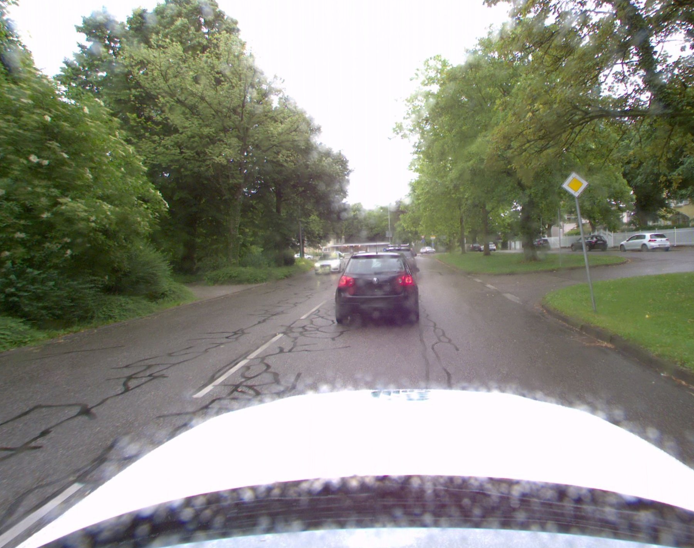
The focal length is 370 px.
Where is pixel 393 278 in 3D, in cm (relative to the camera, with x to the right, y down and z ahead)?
(96, 8, 728)

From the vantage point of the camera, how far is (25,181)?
869 centimetres

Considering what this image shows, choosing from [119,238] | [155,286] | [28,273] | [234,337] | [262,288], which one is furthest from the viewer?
[262,288]

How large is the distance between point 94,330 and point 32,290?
1402mm

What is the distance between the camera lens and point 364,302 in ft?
24.0

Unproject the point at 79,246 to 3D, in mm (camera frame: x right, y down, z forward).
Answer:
(-5966, -670, 9382)

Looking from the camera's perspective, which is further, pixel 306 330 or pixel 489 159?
pixel 489 159

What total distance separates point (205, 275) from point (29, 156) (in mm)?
13690

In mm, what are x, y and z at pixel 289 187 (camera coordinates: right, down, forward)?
(-3749, -5926, 26099)

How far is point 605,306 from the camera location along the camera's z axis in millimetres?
7602

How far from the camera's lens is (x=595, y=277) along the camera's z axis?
1286 cm

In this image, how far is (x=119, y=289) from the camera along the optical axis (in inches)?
465

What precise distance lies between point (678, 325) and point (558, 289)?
4703 mm

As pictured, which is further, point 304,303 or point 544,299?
point 304,303

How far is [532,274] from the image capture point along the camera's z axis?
636 inches

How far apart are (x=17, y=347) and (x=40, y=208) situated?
2.70 meters

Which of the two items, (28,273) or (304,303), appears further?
(304,303)

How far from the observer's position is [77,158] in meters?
9.02

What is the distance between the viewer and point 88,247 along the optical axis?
9.05 meters

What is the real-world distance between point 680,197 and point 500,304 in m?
29.6

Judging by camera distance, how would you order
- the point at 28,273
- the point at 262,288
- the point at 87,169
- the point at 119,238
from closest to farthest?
the point at 28,273 → the point at 87,169 → the point at 119,238 → the point at 262,288

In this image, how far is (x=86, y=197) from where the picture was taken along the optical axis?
30.2 feet

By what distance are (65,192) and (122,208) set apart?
3.46 ft
